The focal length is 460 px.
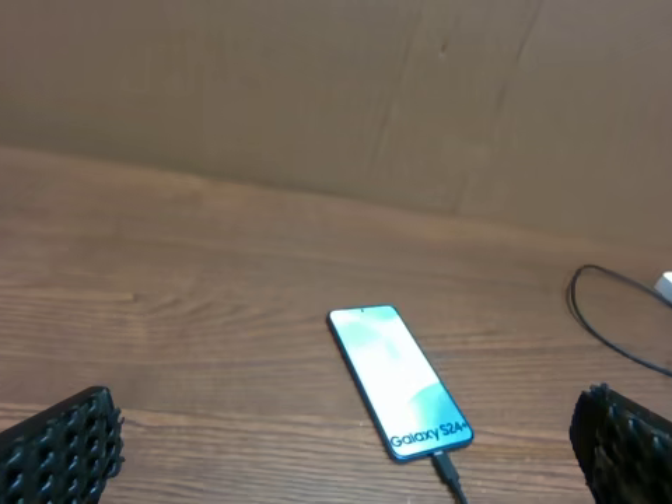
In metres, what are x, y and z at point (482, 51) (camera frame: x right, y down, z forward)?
(0.183, -0.251, 0.565)

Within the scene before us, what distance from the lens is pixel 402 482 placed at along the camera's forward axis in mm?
320

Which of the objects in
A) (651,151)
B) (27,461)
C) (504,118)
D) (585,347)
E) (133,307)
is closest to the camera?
(27,461)

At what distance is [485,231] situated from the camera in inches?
26.51

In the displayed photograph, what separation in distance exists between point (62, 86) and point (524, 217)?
668 millimetres

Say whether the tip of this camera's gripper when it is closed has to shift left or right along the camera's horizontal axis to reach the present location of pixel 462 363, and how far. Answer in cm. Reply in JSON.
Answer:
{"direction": "right", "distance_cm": 12.1}

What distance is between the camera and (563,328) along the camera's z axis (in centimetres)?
51.6

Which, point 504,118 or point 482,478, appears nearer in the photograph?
point 482,478

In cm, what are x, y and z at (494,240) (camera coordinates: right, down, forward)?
(22.9, -1.7, 65.5)

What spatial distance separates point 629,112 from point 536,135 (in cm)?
13.1

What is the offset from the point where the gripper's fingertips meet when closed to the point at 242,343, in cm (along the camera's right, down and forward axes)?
(-8.0, 4.5, 29.9)

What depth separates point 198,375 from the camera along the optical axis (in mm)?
357

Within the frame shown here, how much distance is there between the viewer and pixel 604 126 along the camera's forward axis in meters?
0.636

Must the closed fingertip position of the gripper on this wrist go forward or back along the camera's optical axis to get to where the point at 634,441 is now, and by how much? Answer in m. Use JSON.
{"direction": "back", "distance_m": 0.022}

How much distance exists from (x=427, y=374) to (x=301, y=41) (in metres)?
0.406

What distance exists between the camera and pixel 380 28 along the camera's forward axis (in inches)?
21.30

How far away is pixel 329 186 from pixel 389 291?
8.61 inches

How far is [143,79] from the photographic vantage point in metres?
0.554

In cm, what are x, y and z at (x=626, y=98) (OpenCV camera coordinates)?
(39.9, -21.0, 61.6)

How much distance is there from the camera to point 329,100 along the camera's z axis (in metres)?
0.584

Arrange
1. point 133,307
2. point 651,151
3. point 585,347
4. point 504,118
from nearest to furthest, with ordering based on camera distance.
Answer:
1. point 133,307
2. point 585,347
3. point 504,118
4. point 651,151

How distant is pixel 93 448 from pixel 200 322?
0.322 metres

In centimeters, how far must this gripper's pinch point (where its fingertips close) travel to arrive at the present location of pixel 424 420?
29.0

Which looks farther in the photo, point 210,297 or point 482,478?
point 210,297

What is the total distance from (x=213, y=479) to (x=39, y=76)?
20.45 inches

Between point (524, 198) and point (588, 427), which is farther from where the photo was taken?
point (524, 198)

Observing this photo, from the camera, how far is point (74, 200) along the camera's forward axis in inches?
20.11
